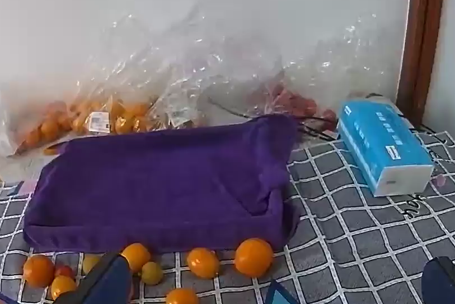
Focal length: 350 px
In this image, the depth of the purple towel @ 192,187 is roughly 46.4 cm.
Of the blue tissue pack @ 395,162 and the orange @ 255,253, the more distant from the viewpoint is the blue tissue pack.
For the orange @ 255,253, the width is 3.8 cm.
